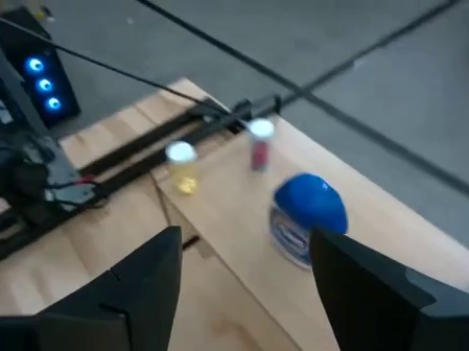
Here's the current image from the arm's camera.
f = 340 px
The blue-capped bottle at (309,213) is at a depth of 27.0 cm.
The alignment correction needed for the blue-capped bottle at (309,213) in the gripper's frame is 5.8 cm to the right and 5.9 cm down.
